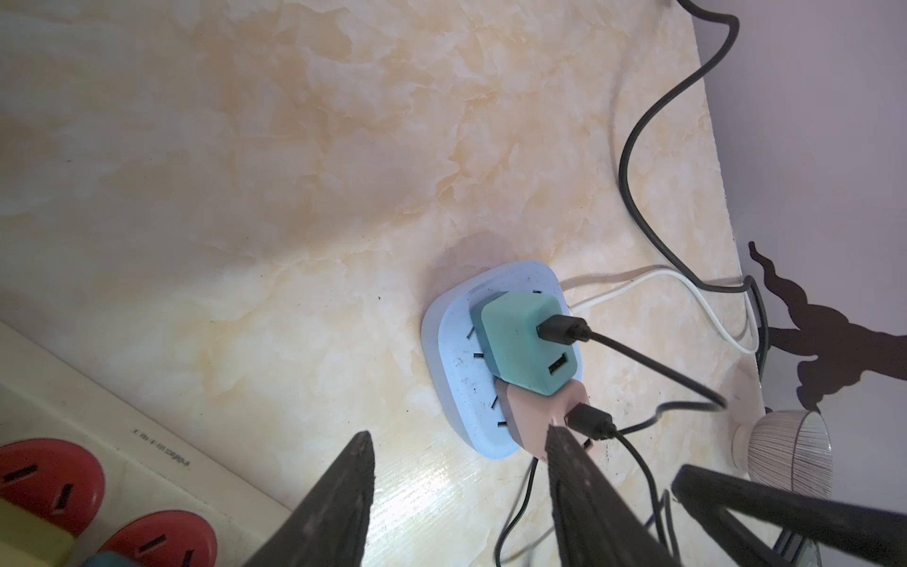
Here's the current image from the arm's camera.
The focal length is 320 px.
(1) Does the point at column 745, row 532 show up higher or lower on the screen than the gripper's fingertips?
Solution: Lower
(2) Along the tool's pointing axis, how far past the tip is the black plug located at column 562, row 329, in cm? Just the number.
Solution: 5.1
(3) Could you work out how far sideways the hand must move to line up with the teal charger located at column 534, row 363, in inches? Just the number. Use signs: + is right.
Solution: 1.4
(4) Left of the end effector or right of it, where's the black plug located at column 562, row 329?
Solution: right
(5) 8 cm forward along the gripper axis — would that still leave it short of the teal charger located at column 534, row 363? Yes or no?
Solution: No
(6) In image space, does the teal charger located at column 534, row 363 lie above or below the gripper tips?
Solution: Above
